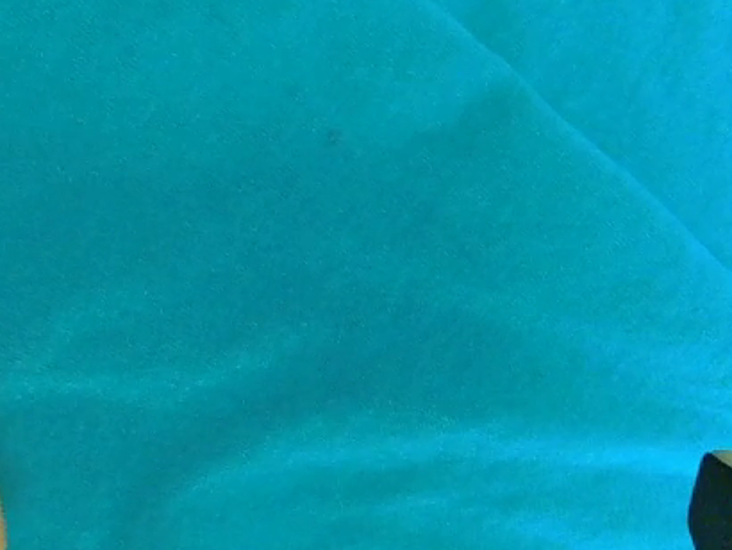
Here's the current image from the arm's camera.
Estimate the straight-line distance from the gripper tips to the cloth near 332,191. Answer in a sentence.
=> From the fingertips, the distance to the cloth near 332,191 comes to 4.2 centimeters.
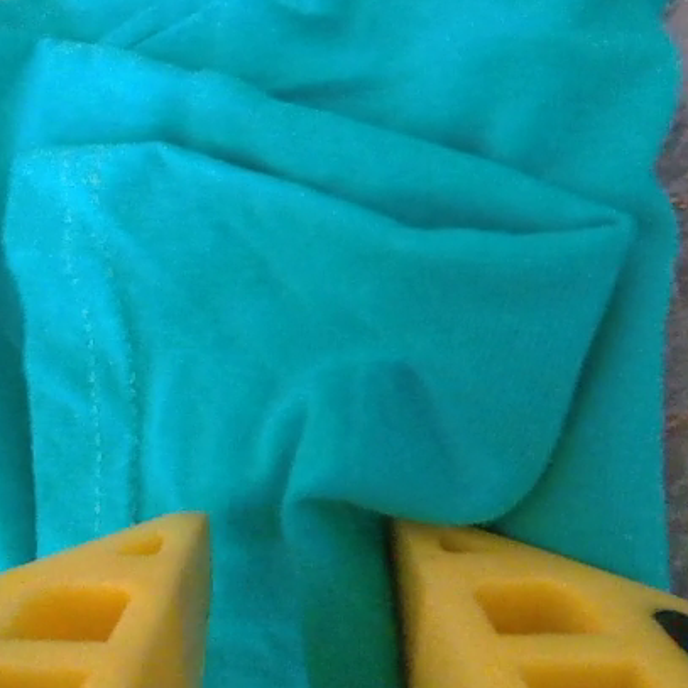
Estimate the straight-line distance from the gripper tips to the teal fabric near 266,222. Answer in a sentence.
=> From the fingertips, the distance to the teal fabric near 266,222 comes to 4.5 centimeters.
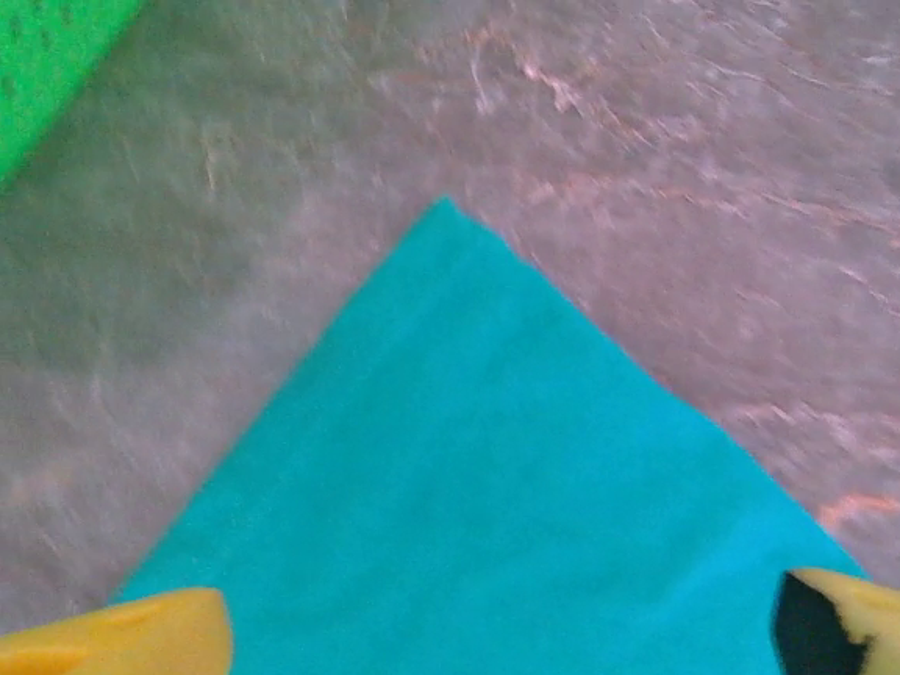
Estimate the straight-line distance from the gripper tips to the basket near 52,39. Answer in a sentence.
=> From the fingertips, the distance to the basket near 52,39 comes to 18.3 centimeters.
